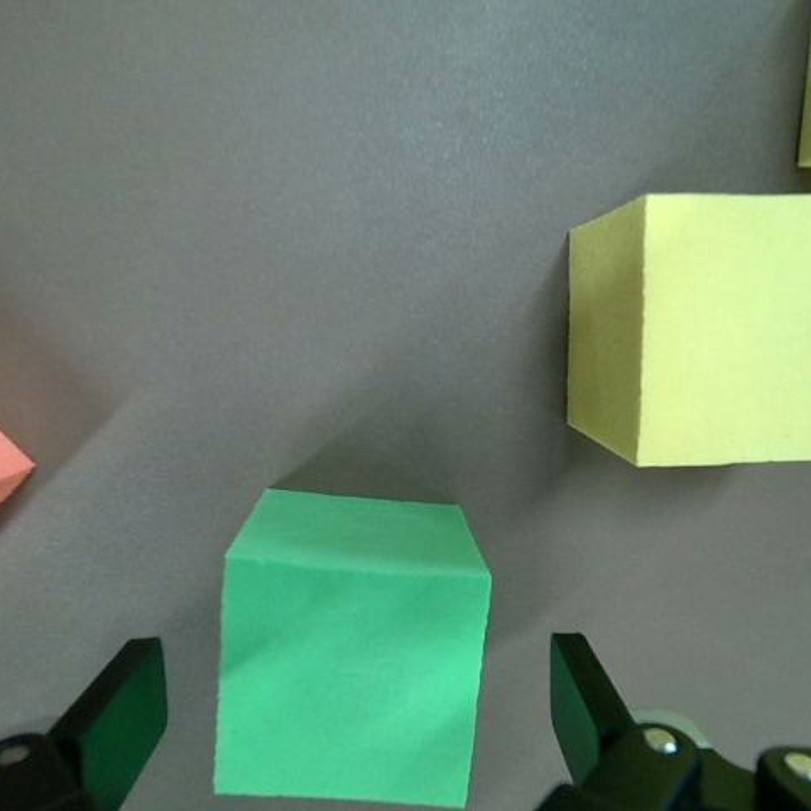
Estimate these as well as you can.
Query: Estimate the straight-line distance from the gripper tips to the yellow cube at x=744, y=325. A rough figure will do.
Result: approx. 0.12 m
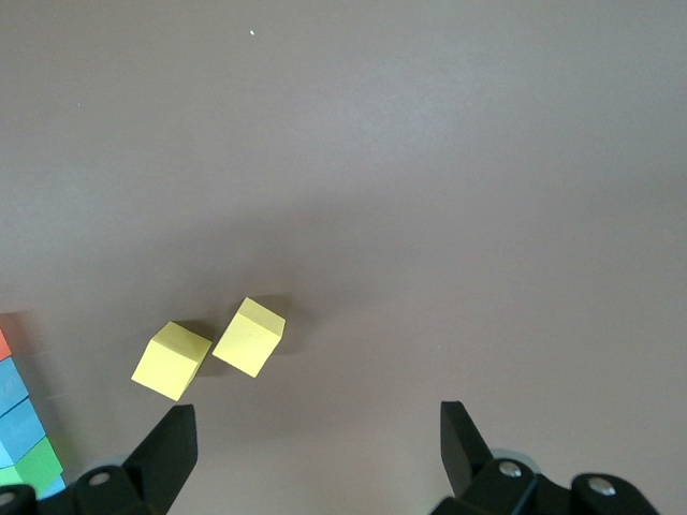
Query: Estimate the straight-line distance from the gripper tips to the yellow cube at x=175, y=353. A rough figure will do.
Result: approx. 0.39 m
